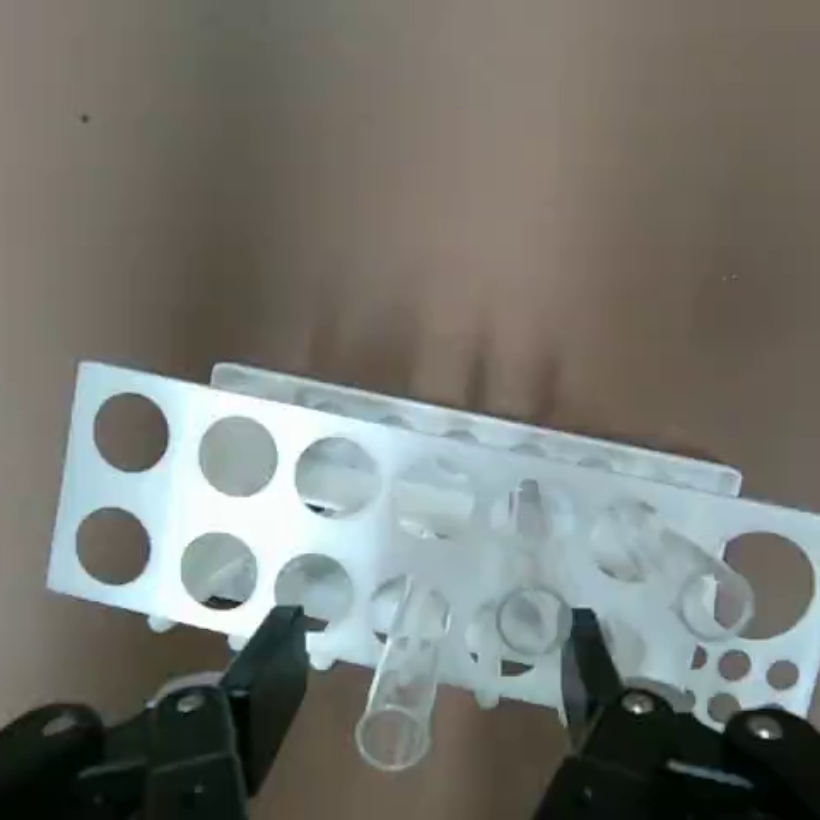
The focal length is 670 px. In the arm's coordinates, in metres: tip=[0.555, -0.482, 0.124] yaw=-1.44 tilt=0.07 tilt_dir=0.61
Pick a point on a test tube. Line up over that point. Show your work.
Test tube: at (393, 726)
Going straight down, the gripper lands at: (447, 591)
Offset right in the picture ≈ -0.008 m
Offset up in the picture ≈ -0.015 m
Picture right, in the arm's axes = (cos(yaw), sin(yaw)) = (cos(-1.44), sin(-1.44)) = (0.130, -0.991)
Picture up, in the arm's axes = (-sin(yaw), cos(yaw)) = (0.991, 0.130)
Move = offset right · picture right + offset up · picture up = -0.008 · (0.130, -0.991) + (-0.015) · (0.991, 0.130) = (-0.016, 0.006) m
Target = tip + move = (0.555, -0.482) + (-0.016, 0.006) = (0.539, -0.476) m
Length of the move = √((-0.016)² + 0.006²) = 0.017 m
Lined up before the move (within 0.02 m)? 0.017 < 0.02, so yes
